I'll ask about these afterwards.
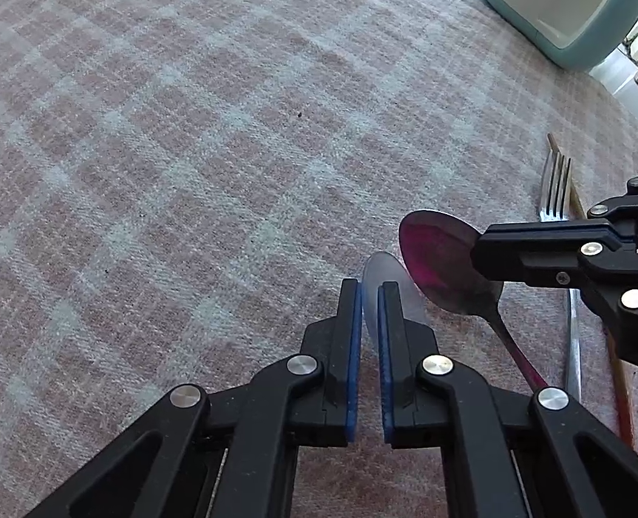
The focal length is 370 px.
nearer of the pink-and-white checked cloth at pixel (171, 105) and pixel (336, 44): The pink-and-white checked cloth at pixel (171, 105)
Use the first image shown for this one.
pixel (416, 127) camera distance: 19 cm
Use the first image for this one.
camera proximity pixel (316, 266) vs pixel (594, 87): Pixel (316, 266)
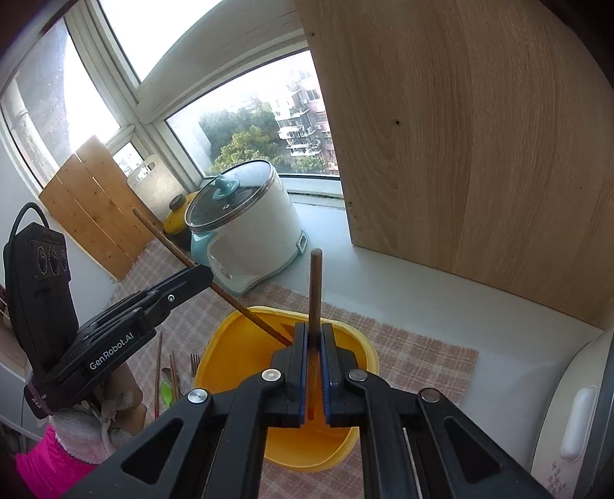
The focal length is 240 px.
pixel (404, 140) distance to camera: 22 cm
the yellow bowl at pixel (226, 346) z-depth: 21 cm
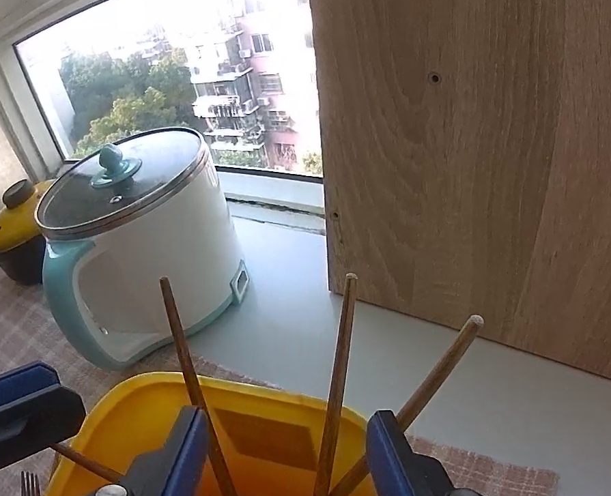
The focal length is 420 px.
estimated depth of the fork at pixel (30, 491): 26 cm
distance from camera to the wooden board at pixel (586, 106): 21 cm
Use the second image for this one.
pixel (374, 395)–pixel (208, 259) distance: 30 cm
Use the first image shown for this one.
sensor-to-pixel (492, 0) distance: 26 cm
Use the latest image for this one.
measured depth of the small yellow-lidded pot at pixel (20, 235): 44 cm
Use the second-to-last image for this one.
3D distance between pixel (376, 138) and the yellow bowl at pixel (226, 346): 27 cm
